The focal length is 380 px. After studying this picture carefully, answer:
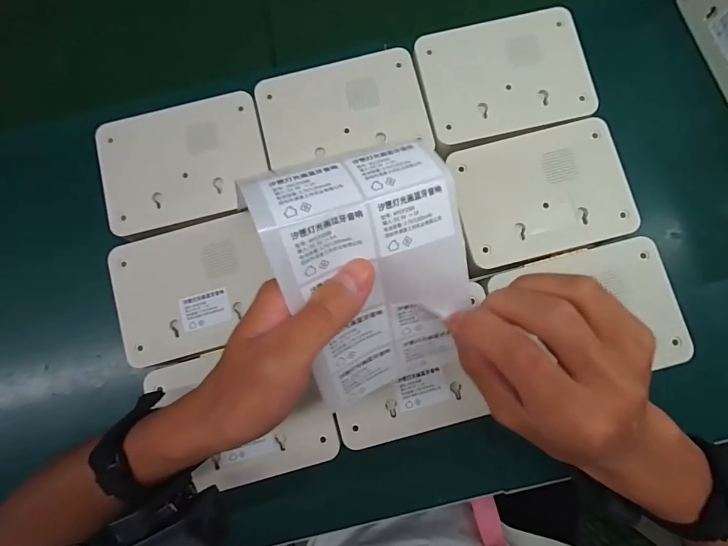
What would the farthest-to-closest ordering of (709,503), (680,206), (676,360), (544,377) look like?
1. (680,206)
2. (676,360)
3. (709,503)
4. (544,377)

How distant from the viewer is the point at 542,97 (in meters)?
0.325

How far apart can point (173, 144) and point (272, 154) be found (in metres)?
0.086

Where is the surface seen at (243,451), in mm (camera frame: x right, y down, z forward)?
(-94, 140, 298)

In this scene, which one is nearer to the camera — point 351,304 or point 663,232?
point 351,304

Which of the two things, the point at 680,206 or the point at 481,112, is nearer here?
the point at 481,112

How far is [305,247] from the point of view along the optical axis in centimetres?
17.3

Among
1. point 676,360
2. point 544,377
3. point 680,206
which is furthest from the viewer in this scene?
point 680,206

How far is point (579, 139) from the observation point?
0.319 m

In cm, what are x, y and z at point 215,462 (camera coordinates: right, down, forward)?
(-11.5, 14.6, 29.4)

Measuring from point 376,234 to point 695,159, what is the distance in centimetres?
38.2

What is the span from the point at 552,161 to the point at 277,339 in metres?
0.273

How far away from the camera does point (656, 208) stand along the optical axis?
1.251ft

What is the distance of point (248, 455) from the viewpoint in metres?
0.298

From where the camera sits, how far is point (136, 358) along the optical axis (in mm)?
306

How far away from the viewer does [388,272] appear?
0.195m

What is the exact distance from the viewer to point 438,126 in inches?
12.75

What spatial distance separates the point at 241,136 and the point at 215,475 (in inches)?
10.84

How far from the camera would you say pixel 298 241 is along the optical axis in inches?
6.71

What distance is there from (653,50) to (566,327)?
15.61 inches

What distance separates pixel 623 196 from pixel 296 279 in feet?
0.938

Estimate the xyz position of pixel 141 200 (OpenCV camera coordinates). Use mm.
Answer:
(-187, -61, 320)

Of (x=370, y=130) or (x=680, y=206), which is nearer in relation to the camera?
(x=370, y=130)
